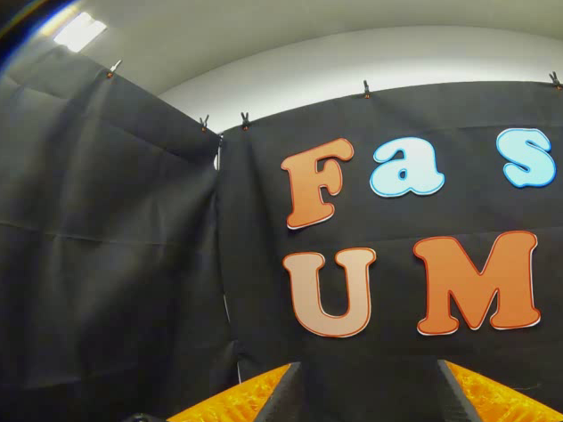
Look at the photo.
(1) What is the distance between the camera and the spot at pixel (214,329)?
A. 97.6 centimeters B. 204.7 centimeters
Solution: A. 97.6 centimeters
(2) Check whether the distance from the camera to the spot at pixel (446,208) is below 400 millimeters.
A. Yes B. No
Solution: B. No
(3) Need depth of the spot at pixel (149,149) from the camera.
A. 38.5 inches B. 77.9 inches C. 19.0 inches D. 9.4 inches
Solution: A. 38.5 inches
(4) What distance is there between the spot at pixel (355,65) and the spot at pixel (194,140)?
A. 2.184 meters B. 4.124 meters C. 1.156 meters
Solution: C. 1.156 meters
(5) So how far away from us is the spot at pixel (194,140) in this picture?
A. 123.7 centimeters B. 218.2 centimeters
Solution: A. 123.7 centimeters
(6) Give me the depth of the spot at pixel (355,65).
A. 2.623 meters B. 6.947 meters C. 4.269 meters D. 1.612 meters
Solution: D. 1.612 meters
